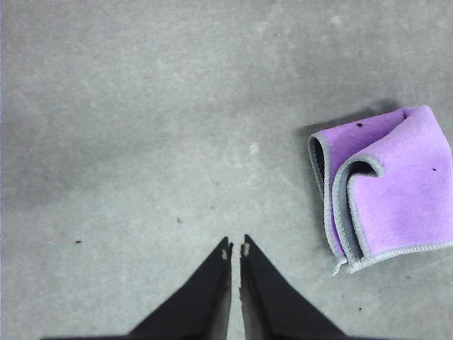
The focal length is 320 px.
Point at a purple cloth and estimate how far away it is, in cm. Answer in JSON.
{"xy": [383, 168], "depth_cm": 23.1}
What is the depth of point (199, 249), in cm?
26.0
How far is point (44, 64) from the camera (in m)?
0.242
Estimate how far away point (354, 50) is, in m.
0.306
